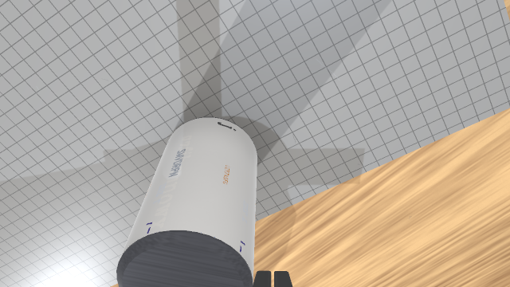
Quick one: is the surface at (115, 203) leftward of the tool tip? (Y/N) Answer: Y
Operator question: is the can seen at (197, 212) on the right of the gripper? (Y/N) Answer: N
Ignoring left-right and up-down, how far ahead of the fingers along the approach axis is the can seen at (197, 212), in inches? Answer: 1.8 inches
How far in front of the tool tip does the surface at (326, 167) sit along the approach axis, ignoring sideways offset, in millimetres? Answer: 152 millimetres
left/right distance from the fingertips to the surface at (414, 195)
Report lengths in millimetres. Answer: right: 112 millimetres
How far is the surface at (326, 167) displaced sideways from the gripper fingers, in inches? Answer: right: 1.6 inches
